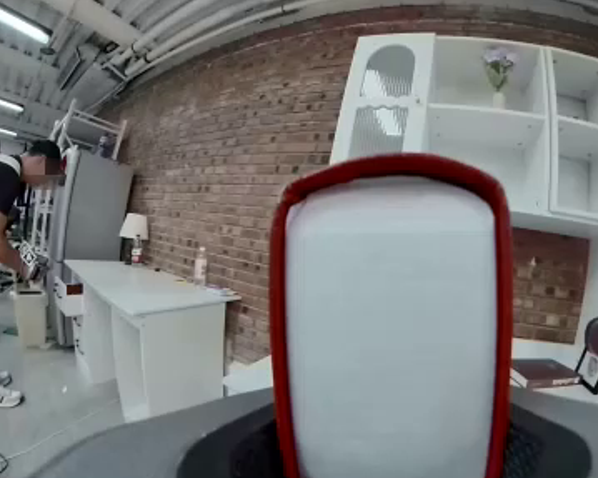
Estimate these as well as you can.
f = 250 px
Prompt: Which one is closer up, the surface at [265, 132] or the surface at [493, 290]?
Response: The surface at [493, 290].

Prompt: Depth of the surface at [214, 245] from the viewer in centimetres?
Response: 157 cm.

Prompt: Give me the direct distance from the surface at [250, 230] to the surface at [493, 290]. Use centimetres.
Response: 141 cm.

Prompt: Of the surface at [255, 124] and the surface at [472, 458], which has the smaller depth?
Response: The surface at [472, 458].

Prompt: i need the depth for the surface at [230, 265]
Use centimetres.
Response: 148 cm.

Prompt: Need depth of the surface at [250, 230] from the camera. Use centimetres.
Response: 142 cm.

